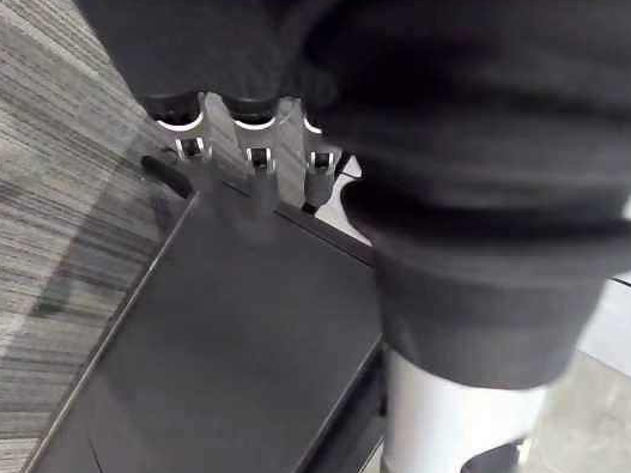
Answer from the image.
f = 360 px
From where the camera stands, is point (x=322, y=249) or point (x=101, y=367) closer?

Point (x=322, y=249)

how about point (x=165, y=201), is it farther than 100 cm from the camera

No

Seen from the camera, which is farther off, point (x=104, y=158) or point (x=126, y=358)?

Point (x=104, y=158)

